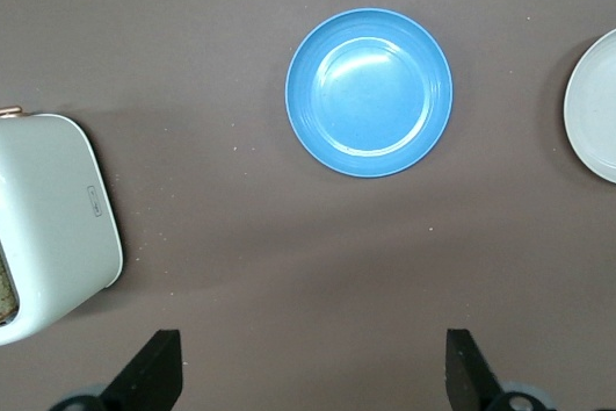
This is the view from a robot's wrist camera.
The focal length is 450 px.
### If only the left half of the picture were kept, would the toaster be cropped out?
no

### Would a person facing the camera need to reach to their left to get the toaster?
no

